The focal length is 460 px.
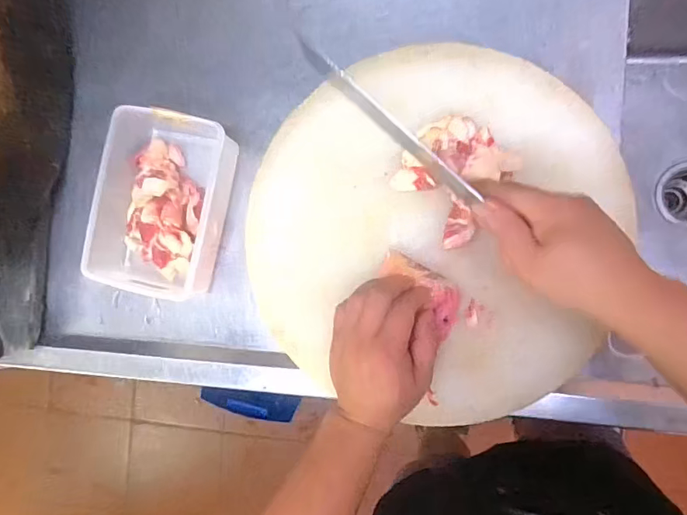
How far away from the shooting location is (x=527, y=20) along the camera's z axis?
0.523 m

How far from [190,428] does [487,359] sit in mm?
1266

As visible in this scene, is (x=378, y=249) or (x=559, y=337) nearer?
(x=559, y=337)

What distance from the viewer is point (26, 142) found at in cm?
55.9

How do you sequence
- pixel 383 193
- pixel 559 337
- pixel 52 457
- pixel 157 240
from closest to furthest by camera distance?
pixel 559 337 → pixel 383 193 → pixel 157 240 → pixel 52 457

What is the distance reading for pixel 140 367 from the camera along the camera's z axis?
0.573m

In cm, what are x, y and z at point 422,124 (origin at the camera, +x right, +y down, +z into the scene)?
(8.3, -13.9, 48.8)

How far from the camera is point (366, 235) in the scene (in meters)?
0.505

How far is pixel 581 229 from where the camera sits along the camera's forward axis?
325 millimetres

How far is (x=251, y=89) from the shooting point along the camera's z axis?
0.578 metres

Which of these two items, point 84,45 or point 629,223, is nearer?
point 629,223

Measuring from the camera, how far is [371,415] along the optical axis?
0.402 metres

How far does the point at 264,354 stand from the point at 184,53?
38.7 centimetres

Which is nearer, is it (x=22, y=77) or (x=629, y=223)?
(x=629, y=223)

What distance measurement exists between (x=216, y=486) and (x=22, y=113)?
1.346m

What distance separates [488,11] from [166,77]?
0.395m

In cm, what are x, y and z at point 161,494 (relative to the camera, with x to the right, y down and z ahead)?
(-62.2, 81.0, 156.8)

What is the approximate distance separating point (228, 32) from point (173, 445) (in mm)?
1350

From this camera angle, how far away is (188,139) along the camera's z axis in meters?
0.584

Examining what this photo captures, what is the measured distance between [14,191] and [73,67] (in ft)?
0.581

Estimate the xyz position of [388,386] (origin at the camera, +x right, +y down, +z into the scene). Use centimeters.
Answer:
(3.9, 11.1, 39.5)

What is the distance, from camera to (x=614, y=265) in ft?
1.005

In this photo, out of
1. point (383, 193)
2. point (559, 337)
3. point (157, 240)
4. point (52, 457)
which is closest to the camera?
point (559, 337)
